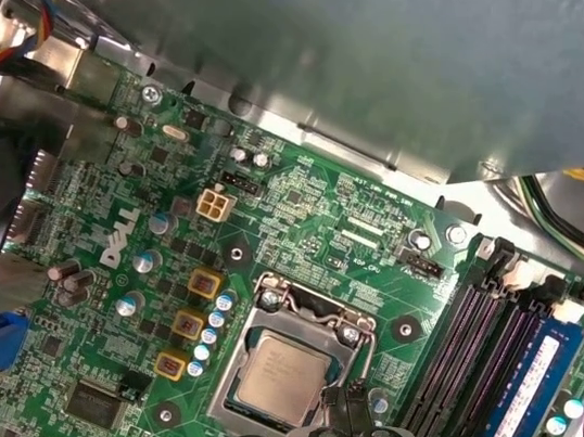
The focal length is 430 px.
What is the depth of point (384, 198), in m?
0.17
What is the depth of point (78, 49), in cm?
14.2
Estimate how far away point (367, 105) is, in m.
0.10
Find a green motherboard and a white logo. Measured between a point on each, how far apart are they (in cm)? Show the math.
Green motherboard: at (299, 216), depth ≈ 17.3 cm
White logo: at (117, 240), depth ≈ 17.5 cm
Difference in the image plane ≈ 7.5 cm
Depth difference = 17.5 - 17.3 = 0.2 cm
Total distance = sqrt(difference in the image plane^2 + depth difference^2) = sqrt(7.5^2 + 0.2^2) = 7.5 cm
